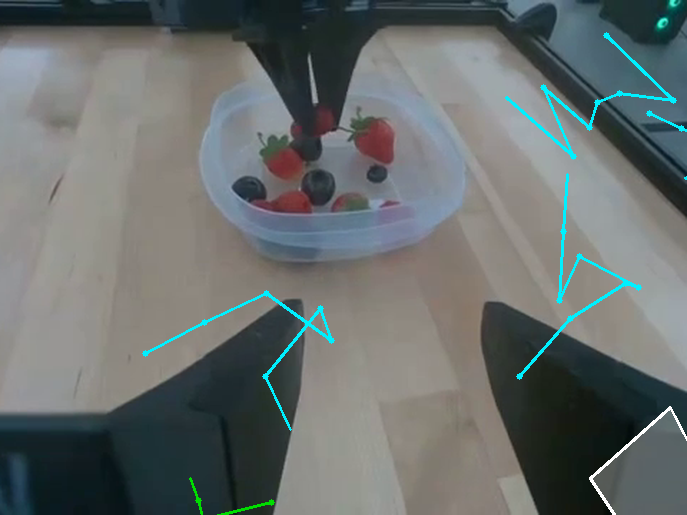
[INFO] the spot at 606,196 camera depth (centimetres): 38.4
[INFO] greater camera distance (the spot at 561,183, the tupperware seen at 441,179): spot at 561,183
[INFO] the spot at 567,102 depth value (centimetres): 48.8
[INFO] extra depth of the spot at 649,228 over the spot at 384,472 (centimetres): 13.1
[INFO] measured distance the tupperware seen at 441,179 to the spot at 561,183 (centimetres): 12.9
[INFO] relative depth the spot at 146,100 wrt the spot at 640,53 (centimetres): -220.9
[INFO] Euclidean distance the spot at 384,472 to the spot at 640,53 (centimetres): 321.2
